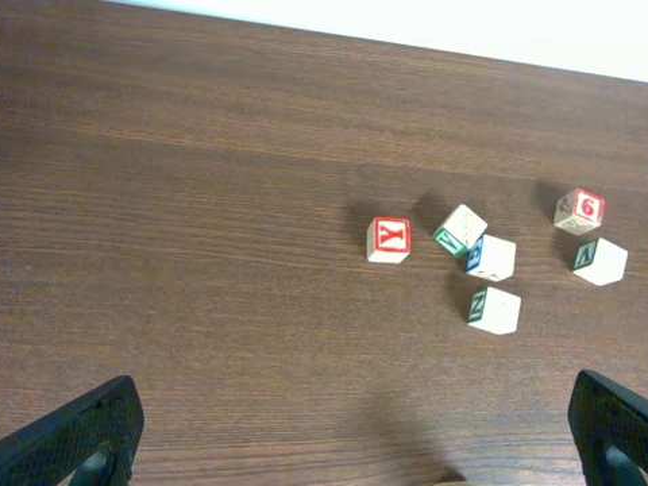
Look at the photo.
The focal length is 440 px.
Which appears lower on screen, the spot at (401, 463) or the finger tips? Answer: The spot at (401, 463)
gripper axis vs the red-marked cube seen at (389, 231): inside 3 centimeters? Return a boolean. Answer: False
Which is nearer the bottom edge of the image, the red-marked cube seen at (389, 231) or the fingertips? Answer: The fingertips
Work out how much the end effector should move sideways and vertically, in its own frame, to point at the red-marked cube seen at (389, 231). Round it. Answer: 3 centimeters right, then 8 centimeters down
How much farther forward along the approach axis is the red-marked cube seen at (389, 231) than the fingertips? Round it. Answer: 26 centimeters
